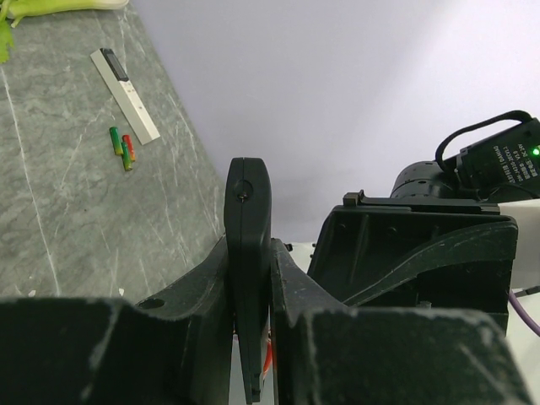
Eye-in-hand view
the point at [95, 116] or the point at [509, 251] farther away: the point at [95, 116]
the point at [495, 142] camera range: 0.237 m
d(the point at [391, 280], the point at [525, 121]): 0.172 m
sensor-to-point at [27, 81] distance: 0.377 m
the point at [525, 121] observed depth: 0.237 m
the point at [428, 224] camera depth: 0.185 m
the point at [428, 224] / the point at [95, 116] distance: 0.454 m
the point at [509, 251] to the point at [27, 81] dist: 0.484 m
